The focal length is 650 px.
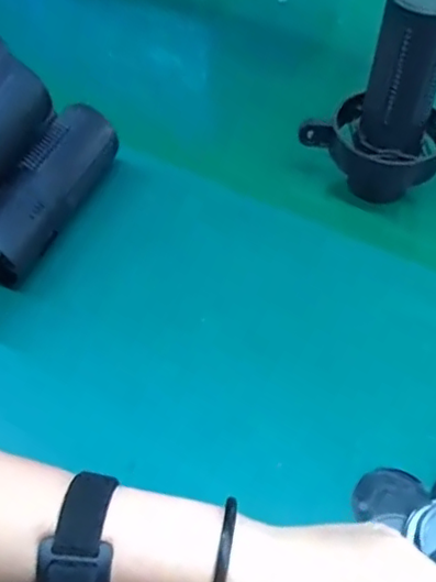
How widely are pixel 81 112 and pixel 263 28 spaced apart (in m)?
1.97

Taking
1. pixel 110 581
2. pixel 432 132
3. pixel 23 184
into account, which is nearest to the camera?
pixel 110 581

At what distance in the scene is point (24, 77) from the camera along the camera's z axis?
52.7 centimetres

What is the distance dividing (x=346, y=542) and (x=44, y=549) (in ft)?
0.47

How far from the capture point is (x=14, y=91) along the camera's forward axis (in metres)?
0.52

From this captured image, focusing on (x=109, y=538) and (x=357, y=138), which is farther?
(x=357, y=138)

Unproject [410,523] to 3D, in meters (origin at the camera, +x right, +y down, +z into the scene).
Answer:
(0.120, 0.145, 0.378)

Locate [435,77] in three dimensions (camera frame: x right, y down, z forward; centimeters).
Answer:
(16.9, -15.8, 53.4)

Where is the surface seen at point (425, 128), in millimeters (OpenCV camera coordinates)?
(178, -132, 582)

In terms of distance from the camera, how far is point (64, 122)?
0.59m

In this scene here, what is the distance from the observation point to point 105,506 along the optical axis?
30.6 cm

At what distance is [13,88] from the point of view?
520 millimetres

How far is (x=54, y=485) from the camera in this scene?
311 millimetres

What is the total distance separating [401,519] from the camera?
38.5cm

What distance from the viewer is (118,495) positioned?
0.31m

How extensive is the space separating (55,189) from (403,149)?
0.28m

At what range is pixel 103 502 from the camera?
12.12 inches

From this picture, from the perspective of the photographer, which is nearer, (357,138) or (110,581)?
(110,581)

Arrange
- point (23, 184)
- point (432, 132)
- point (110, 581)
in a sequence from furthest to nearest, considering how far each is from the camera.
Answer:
point (432, 132) → point (23, 184) → point (110, 581)

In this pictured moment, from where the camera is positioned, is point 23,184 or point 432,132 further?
point 432,132

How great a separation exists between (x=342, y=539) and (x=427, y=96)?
1.253 feet

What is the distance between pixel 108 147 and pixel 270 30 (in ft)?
6.44

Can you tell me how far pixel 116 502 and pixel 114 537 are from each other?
0.02 meters
